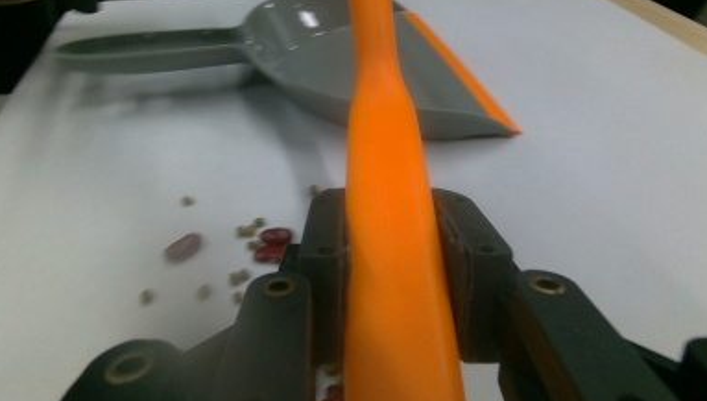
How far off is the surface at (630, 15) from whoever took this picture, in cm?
35.8 centimeters.
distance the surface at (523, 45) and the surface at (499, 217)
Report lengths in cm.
19.4 centimeters.
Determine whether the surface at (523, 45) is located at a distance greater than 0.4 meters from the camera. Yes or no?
No.
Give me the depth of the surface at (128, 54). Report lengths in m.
0.224 meters.
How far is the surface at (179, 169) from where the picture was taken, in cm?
21.1 centimeters.
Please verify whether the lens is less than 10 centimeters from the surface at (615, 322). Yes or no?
No.
